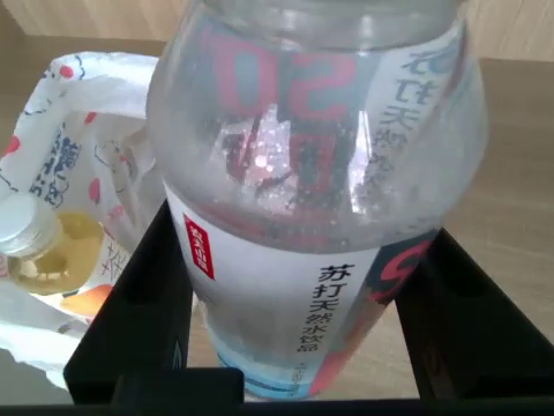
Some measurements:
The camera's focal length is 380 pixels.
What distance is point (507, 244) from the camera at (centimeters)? It's roughly 40.8 centimeters from the lens.
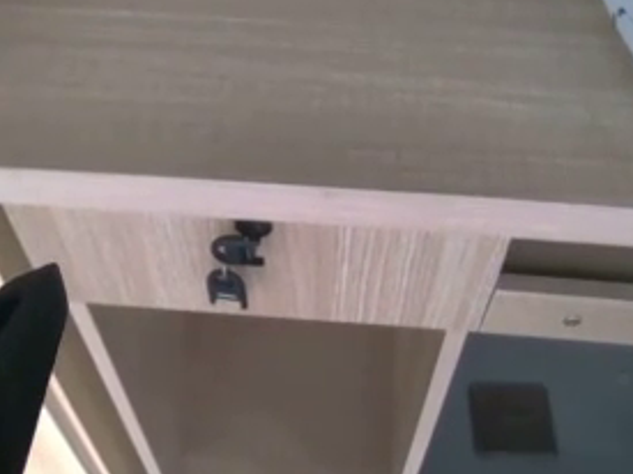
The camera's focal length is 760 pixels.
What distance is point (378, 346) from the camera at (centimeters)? It's roughly 103.5 centimeters from the lens.
